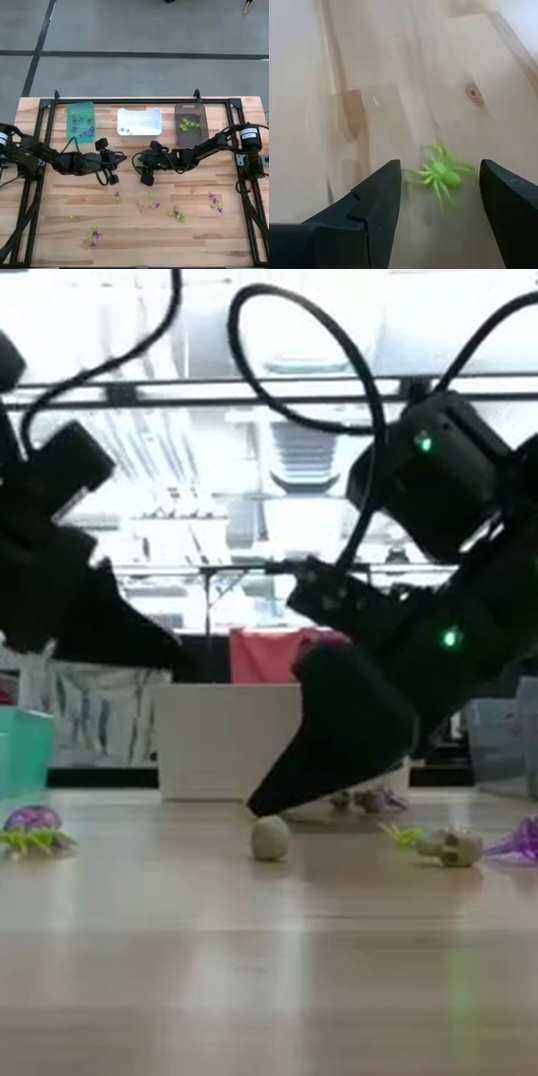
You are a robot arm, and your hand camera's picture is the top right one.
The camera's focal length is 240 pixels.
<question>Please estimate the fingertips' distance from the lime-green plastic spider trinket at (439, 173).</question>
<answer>Around 0.4 cm, I'd say.</answer>
